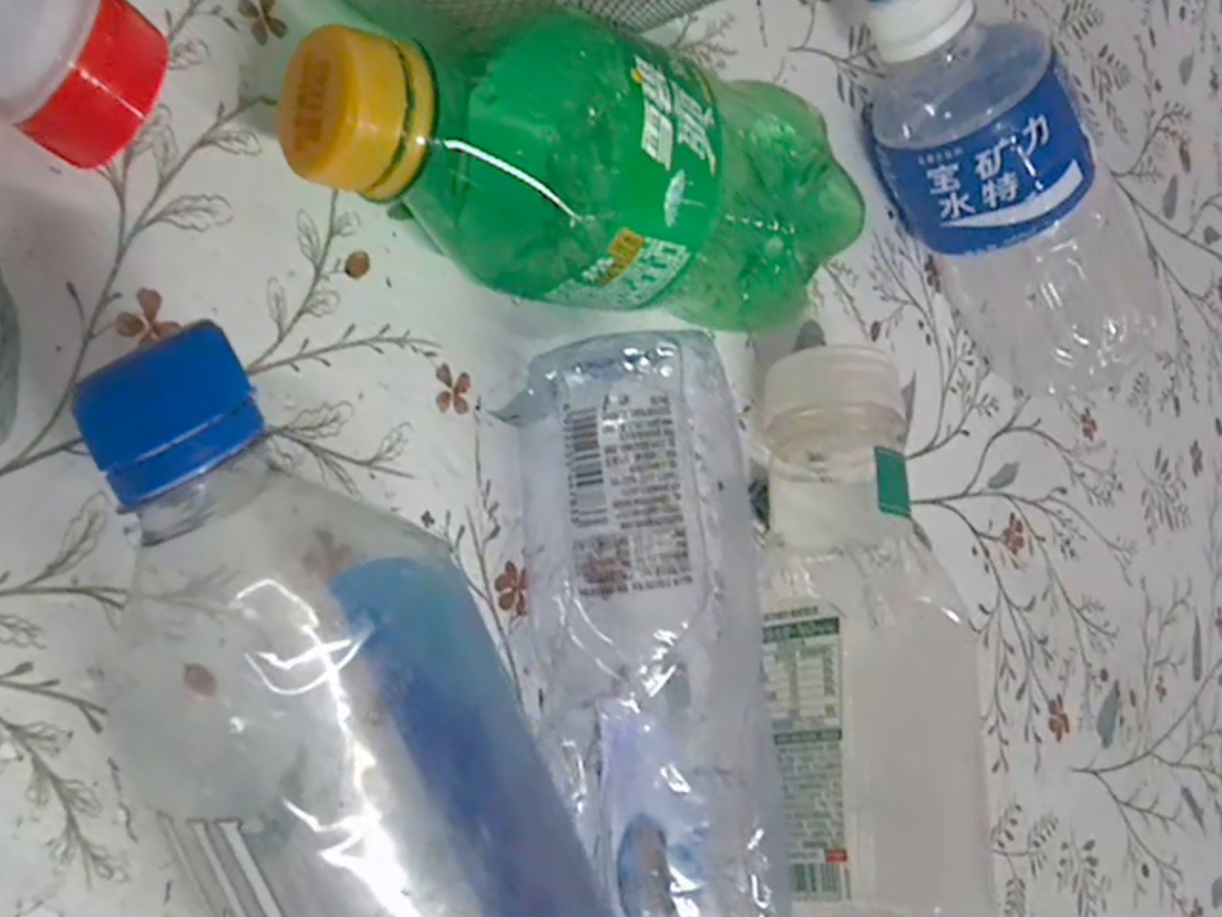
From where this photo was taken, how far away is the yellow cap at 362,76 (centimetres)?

25.0 cm

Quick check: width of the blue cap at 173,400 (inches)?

1.1 in

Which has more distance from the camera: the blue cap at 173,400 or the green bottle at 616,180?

the green bottle

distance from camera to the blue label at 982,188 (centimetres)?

42.6 cm

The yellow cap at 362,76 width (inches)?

1.2 in

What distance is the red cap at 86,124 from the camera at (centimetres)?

23.0 cm

